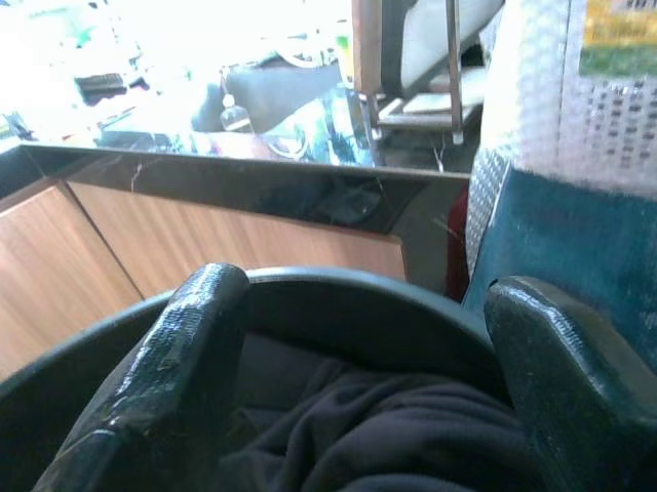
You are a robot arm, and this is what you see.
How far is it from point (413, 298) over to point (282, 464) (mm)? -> roughly 89 millimeters
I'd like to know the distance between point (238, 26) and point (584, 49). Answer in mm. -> roughly 1078 millimeters
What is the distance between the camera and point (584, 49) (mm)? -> roughly 197 millimeters
